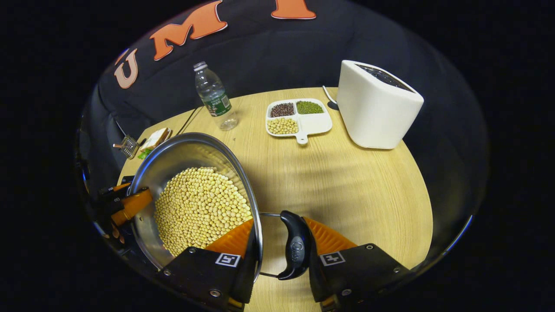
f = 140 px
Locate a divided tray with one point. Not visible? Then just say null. (298, 117)
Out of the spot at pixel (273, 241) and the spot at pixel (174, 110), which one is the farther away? spot at pixel (174, 110)
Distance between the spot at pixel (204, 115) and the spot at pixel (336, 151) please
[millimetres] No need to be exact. 480
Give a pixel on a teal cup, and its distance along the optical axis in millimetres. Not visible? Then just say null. null
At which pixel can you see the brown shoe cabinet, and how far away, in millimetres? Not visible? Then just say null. null
